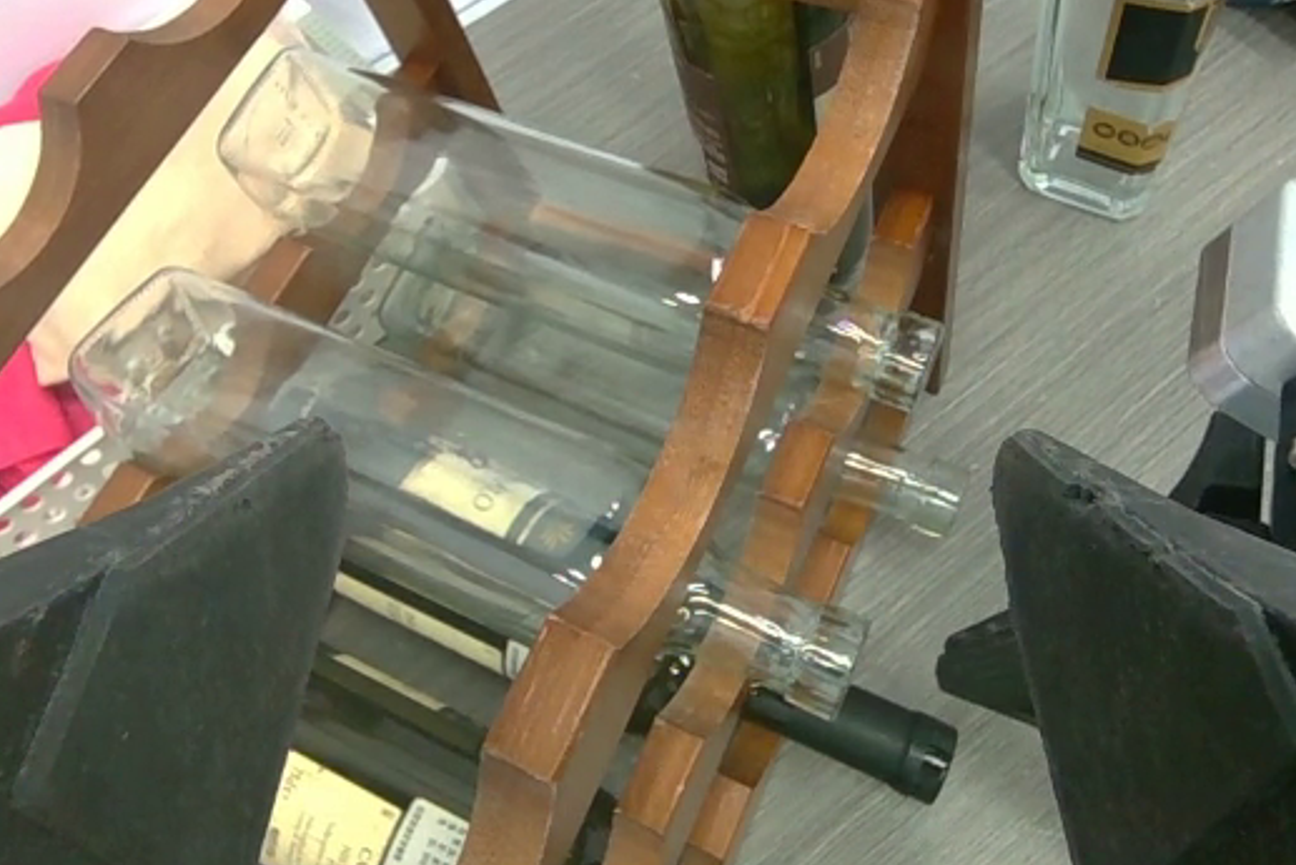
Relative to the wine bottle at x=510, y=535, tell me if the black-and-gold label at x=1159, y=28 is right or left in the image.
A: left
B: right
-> B
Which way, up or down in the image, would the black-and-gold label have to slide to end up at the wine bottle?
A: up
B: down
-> B
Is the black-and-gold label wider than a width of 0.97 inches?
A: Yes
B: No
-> A
